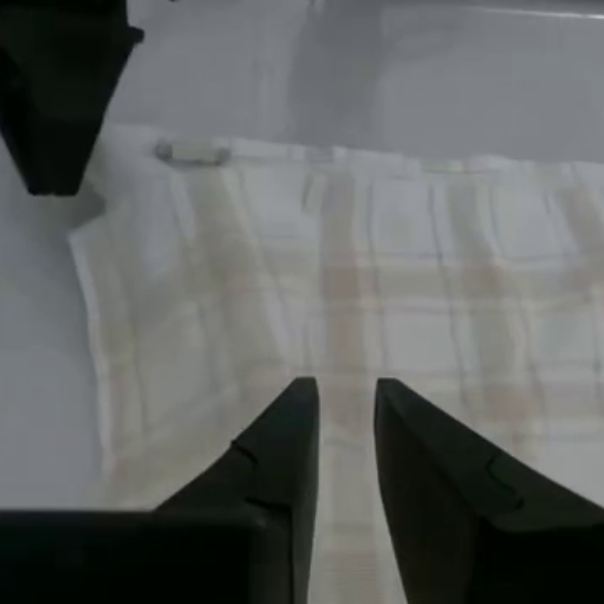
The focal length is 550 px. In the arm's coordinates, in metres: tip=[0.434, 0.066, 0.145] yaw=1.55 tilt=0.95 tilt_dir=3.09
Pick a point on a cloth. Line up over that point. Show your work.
Cloth: at (593, 301)
Spot straight below the gripper: (314, 535)
Offset right in the image ~ 0.155 m
Offset up in the image ~ 0.122 m
Image right, in the arm's axes = (cos(yaw), sin(yaw)) = (cos(1.55), sin(1.55)) = (0.021, 1.000)
Image up, in the arm's axes = (-sin(yaw), cos(yaw)) = (-1.000, 0.021)
Move = offset right * image right + offset up * image up = 0.155 * (0.021, 1.000) + 0.122 * (-1.000, 0.021) = (-0.119, 0.158) m
Target = tip + move = (0.434, 0.066) + (-0.119, 0.158) = (0.315, 0.224) m
Length of the move = sqrt((-0.119)**2 + 0.158**2) = 0.198 m
Lined up to begin with (within 0.02 m)? 0.198 >= 0.02, so no
